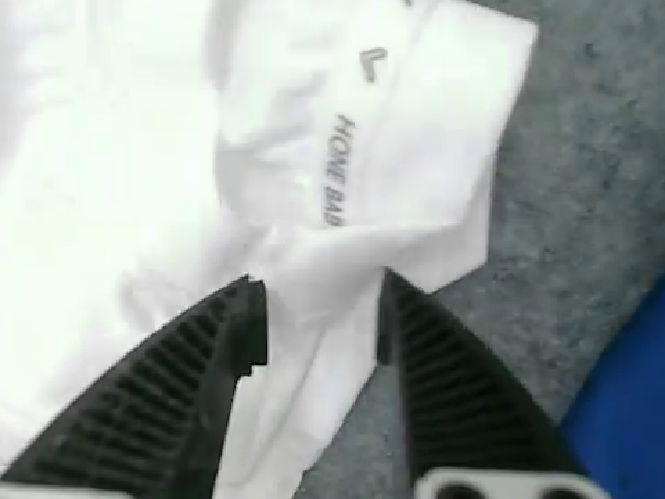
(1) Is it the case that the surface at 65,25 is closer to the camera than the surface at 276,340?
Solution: yes
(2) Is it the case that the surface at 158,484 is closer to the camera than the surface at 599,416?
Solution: yes
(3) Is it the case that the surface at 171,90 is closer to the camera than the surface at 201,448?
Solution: no
